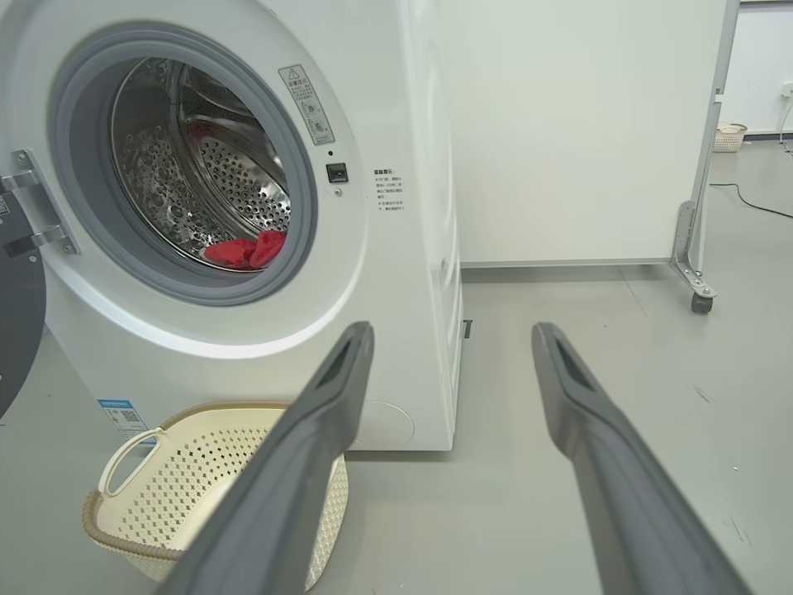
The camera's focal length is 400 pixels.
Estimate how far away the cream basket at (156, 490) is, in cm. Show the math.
Real size ≈ 21.6 cm
Edges: (115, 550), (219, 403)
Size in the image = √((219 − 115)² + (550 − 403)²) = 180 px
Depth = focal length × real size / size in the image = 400 × 21.6 / 180 = 48.0 cm
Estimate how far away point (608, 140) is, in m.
0.893
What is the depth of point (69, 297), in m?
0.525
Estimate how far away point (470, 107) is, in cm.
89.3
